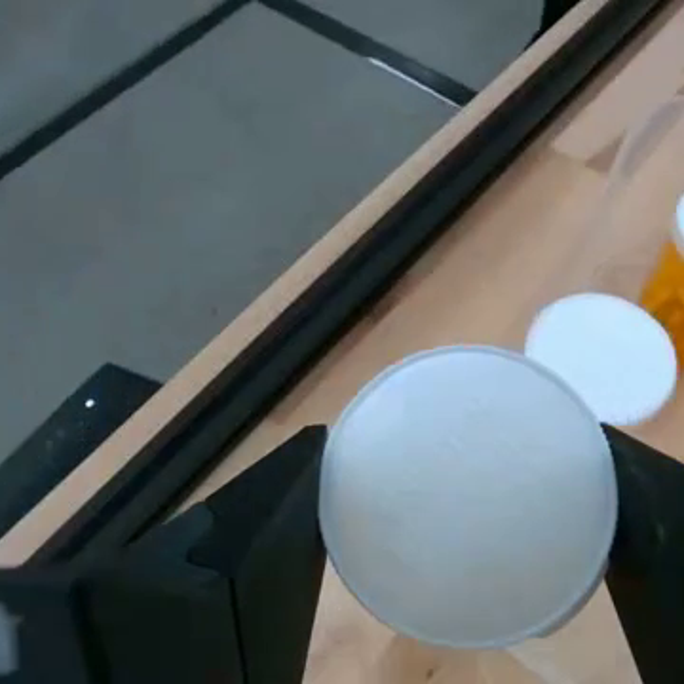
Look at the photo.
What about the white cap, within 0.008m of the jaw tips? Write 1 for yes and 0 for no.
0
